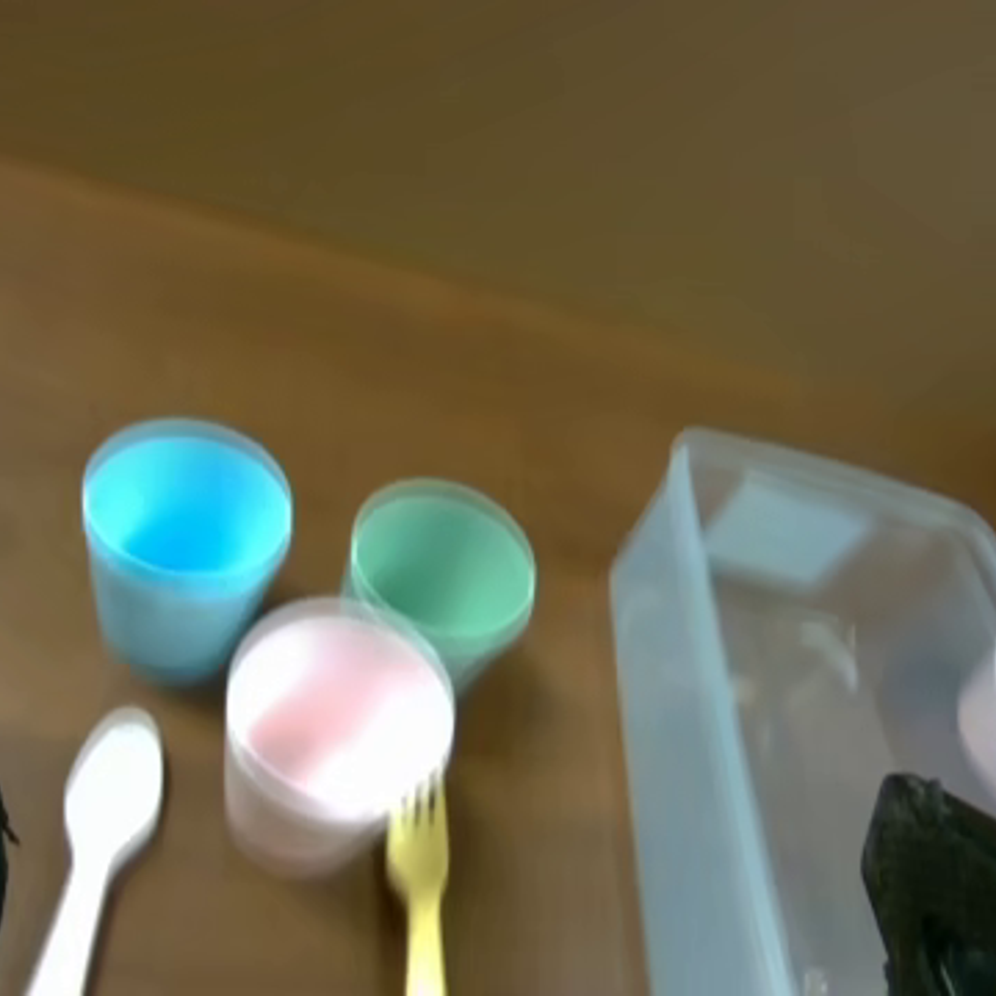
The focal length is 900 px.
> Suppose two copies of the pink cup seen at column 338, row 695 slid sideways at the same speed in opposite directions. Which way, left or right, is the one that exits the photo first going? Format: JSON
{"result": "left"}
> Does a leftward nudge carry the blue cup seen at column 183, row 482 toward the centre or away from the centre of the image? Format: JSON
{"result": "away from the centre"}
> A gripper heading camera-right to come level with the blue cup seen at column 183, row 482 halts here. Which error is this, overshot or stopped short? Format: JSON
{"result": "overshot"}
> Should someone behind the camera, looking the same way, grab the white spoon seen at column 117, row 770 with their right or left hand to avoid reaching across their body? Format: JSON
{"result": "left"}
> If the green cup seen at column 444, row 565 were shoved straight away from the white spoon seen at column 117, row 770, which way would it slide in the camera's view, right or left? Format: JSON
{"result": "right"}
